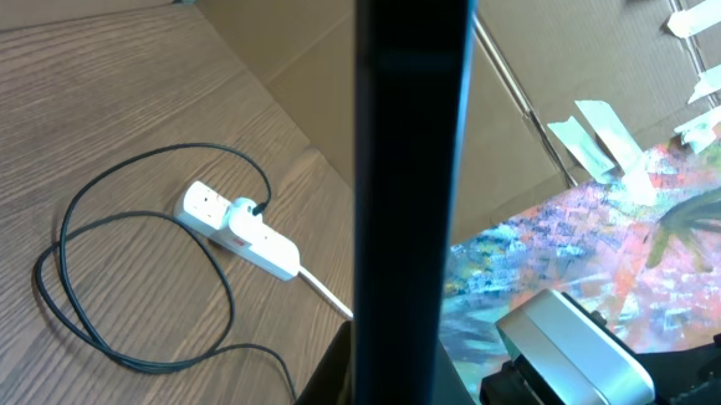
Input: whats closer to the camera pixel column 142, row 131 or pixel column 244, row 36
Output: pixel column 142, row 131
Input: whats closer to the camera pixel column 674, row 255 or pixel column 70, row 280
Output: pixel column 70, row 280
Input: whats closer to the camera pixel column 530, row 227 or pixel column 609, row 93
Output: pixel column 609, row 93
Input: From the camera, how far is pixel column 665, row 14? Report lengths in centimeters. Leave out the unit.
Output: 73.3
